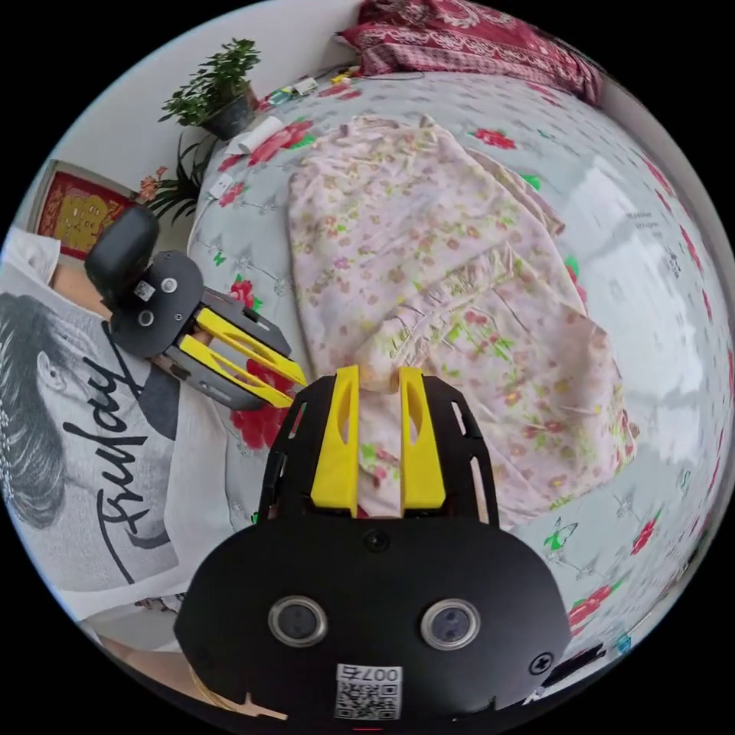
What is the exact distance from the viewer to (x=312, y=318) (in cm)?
23.2

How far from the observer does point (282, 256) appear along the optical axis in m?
0.264

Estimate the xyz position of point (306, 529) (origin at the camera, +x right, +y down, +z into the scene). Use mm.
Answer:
(-16, 40, 46)

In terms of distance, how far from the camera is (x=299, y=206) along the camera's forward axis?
0.798ft

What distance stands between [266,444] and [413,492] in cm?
24.9

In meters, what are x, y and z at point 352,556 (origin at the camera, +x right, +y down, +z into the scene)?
(-0.004, 0.044, 0.041)

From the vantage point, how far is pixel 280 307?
0.259 m

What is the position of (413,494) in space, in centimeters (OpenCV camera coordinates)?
(1.4, 3.7, 6.0)

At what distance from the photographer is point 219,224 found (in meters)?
0.314

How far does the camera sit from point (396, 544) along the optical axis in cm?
4.3

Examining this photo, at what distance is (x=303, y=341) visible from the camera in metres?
0.246

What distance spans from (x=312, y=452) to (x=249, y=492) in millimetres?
282

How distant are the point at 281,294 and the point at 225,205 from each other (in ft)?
1.103

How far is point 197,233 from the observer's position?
1.091ft

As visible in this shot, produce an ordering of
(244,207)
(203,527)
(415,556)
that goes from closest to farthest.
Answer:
(415,556)
(203,527)
(244,207)

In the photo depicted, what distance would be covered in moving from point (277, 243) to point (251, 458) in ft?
1.030

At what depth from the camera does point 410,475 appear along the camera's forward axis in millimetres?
65

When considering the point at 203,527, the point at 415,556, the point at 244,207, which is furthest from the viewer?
the point at 244,207

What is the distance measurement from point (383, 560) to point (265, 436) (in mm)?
258

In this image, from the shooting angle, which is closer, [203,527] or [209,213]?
[203,527]

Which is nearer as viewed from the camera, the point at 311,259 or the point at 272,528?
the point at 272,528

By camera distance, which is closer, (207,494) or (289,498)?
(289,498)
